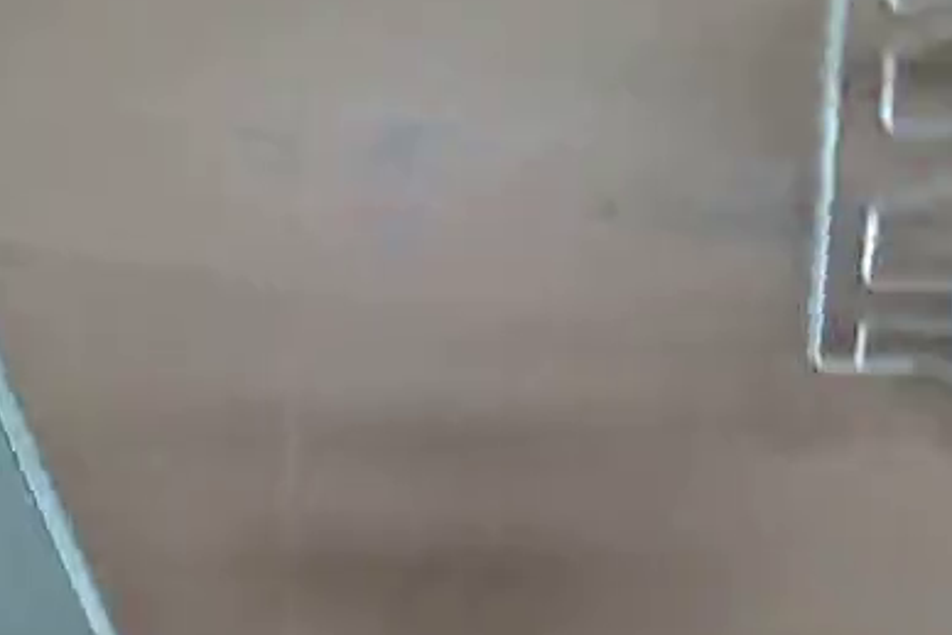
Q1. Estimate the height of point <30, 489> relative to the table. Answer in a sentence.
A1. Its height is 17 millimetres.

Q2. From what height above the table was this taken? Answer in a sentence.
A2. It's 572 millimetres up.

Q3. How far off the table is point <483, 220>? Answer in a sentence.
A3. It's 0 millimetres up.

